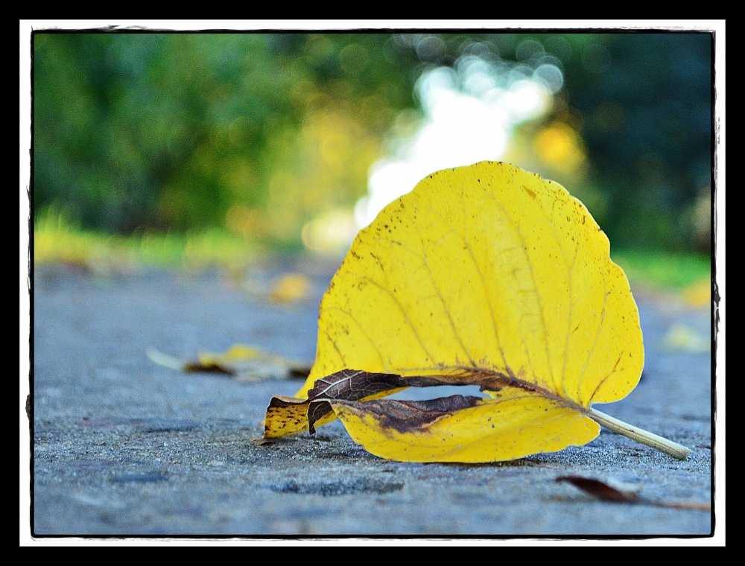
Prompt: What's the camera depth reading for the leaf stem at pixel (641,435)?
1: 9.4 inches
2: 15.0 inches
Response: 1

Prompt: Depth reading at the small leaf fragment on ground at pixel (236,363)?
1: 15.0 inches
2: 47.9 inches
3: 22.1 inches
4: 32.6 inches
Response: 1

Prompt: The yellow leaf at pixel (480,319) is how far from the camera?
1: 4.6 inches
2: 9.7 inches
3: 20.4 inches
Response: 2

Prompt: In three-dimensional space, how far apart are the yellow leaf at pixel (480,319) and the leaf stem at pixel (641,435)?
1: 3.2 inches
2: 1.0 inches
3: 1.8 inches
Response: 3

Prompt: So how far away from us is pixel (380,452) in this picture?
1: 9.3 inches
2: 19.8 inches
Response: 1

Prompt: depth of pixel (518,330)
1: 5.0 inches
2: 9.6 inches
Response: 2

